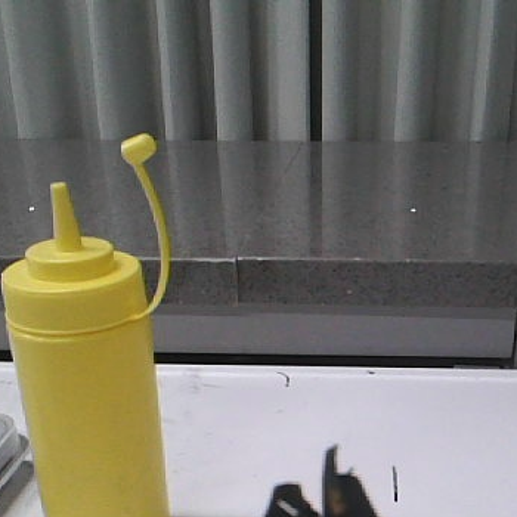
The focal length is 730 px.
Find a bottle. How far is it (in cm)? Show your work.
Pixel: (79, 310)
Endpoints: (15, 363), (153, 363)
Size in pixels = 153 − 15 = 138 px
True size ≈ 6.0 cm
Distance from the camera = focal length × true size / size in pixels = 730 × 6.0 / 138 = 31.7 cm
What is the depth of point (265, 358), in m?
0.625
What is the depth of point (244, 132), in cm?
116.4
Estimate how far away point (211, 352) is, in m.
0.623
